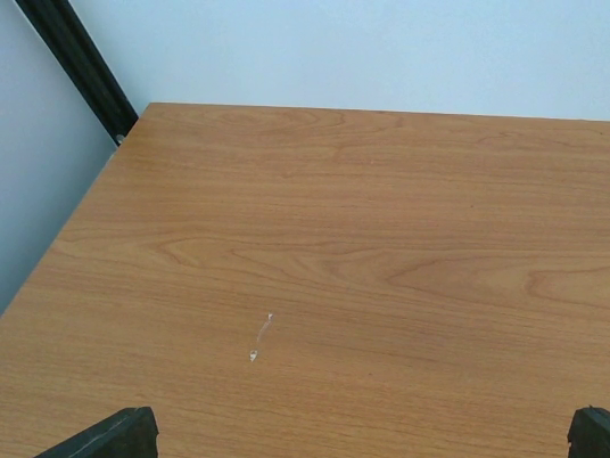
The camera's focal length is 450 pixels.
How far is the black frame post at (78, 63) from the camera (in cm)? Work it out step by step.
Physical size ≈ 4.0 cm
Endpoints: (66, 73), (98, 50)
Size in pixels = √((98 - 66)² + (73 - 50)²) = 39 px
Distance = focal length · physical size / size in pixels = 450 · 4.0 / 39 = 46.2 cm
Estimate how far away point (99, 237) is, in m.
0.401
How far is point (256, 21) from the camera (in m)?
0.413
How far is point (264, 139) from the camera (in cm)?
45.9
